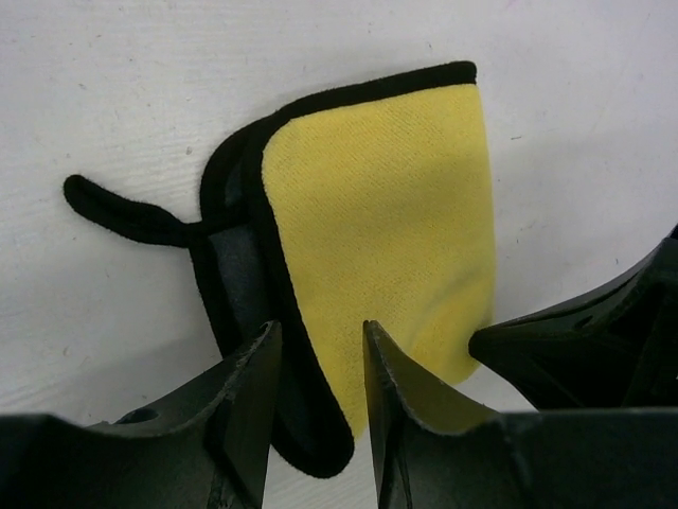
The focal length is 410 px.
Query: How close are the fingertips to the yellow cloth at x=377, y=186, distance-wise?
Result: 8.1 cm.
